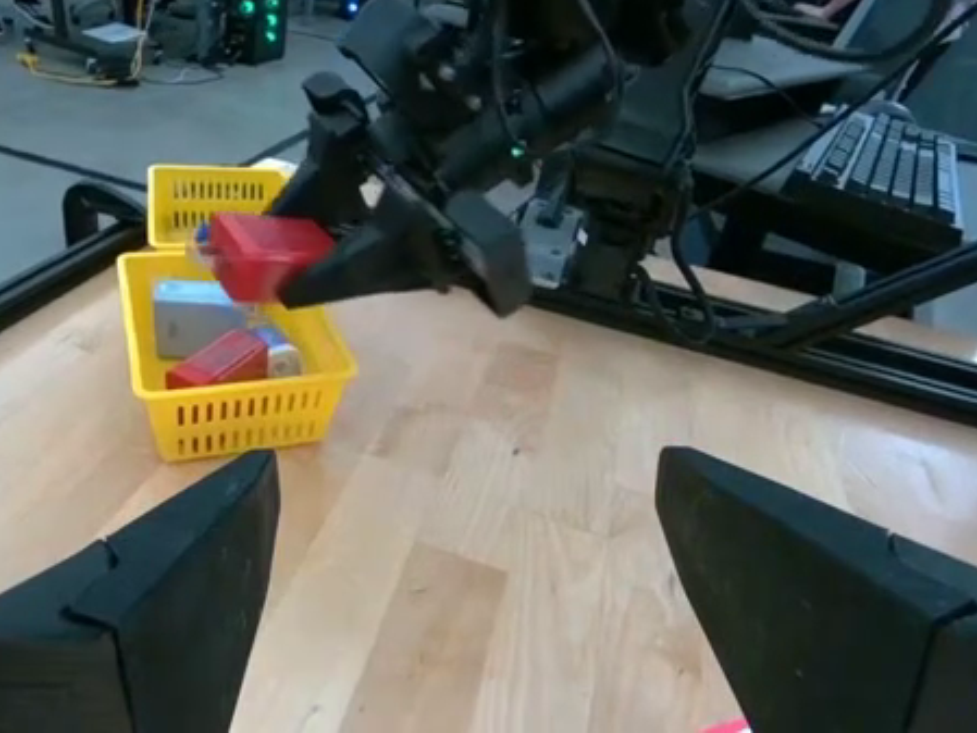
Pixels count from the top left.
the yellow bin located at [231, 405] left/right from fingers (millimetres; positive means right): -96
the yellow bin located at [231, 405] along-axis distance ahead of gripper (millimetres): 228
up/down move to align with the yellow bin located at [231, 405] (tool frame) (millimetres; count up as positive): -93
